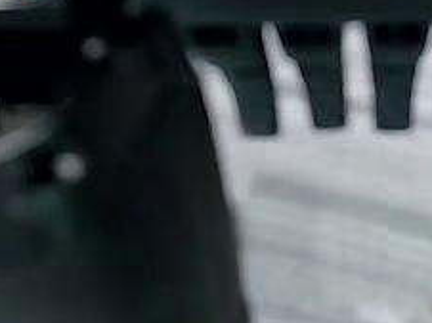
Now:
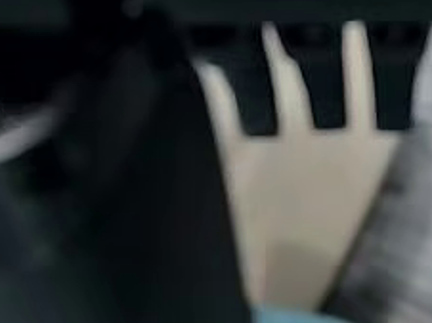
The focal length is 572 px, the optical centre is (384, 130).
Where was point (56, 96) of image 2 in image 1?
on the gripper
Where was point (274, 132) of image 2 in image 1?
on the gripper
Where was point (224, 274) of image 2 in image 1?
on the gripper
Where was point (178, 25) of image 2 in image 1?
on the gripper
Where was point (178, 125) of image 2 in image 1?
on the gripper
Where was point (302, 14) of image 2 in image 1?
on the gripper
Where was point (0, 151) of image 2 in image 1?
on the gripper
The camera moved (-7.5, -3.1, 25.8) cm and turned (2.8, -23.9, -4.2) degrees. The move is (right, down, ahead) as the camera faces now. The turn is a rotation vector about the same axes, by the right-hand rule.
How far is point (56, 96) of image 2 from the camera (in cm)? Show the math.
Match in image 1: it moves with the camera, so can't triangulate
Estimated depth ≈ 6.2 cm
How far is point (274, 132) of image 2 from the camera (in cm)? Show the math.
Match in image 1: it moves with the camera, so can't triangulate
Estimated depth ≈ 13.7 cm
